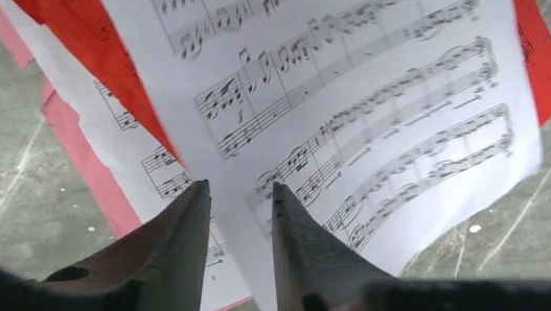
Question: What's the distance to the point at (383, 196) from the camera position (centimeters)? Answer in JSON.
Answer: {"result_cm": 25.5}

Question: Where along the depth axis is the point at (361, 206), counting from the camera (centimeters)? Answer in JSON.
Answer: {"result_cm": 24.9}

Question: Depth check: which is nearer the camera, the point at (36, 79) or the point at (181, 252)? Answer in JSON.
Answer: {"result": "point at (181, 252)"}

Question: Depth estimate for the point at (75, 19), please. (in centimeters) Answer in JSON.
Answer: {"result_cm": 19.6}

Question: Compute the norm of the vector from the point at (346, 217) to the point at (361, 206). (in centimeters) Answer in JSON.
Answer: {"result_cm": 1.1}

